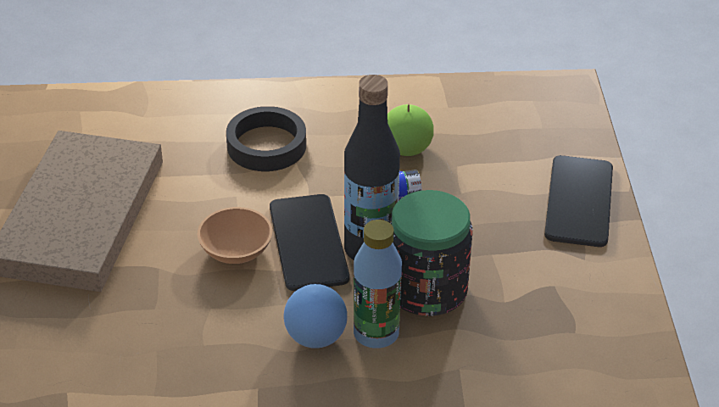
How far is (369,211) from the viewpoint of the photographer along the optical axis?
5.025 feet

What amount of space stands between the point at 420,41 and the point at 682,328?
3.163 feet

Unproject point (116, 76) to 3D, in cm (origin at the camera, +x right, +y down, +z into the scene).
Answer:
(-51.8, -27.0, 301.1)

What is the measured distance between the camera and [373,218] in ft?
5.046

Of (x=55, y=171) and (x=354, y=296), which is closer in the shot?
(x=354, y=296)

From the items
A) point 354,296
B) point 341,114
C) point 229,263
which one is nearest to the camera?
point 354,296

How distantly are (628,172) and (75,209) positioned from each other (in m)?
1.461

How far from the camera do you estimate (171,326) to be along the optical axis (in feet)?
4.959

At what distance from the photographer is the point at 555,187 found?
5.489 ft

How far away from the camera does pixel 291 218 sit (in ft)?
5.344

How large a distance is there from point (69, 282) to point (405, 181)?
400 millimetres

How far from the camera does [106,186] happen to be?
163.6cm

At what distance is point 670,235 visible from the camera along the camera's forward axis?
2654mm

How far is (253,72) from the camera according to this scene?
9.929ft

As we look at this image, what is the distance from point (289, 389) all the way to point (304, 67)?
166.8cm

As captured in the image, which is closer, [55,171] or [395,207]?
[395,207]

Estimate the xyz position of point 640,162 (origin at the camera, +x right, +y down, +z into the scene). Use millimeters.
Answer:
(560, -82, 2813)
